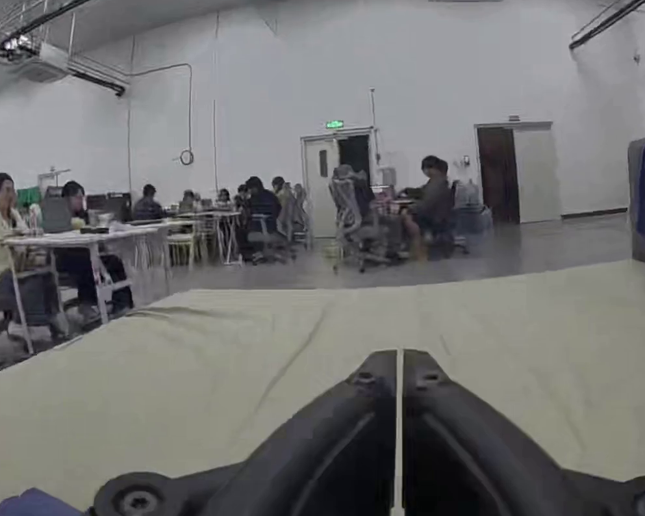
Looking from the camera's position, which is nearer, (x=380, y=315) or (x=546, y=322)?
(x=546, y=322)

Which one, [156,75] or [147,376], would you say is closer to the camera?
[147,376]

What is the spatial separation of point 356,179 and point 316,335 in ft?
10.695

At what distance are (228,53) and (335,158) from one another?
11.424 feet

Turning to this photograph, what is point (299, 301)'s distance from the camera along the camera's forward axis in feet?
4.391

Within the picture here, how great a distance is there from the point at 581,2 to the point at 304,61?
6.505 m

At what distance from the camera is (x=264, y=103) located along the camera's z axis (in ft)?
23.956

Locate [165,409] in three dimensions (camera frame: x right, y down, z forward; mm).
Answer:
(-309, 297, 659)

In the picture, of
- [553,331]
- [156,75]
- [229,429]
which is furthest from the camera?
[156,75]

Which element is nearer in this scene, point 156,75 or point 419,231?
point 419,231

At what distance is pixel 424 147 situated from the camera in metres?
6.798

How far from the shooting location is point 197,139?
772.0cm

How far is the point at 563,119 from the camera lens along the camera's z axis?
6058 mm

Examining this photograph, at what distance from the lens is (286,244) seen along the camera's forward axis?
17.080 ft

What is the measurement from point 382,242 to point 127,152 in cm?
711.2

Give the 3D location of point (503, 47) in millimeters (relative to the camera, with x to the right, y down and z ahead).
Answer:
(3628, -4271, 6062)

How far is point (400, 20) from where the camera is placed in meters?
6.418

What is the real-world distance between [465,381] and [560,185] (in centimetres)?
743.7

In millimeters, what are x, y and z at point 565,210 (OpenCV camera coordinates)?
(4920, -820, 6386)

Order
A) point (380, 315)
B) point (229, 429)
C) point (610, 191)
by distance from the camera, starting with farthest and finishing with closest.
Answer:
point (610, 191) → point (380, 315) → point (229, 429)

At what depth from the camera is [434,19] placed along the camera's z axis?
6.259 metres

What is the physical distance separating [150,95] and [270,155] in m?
3.560

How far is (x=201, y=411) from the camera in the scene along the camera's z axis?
65.2 cm
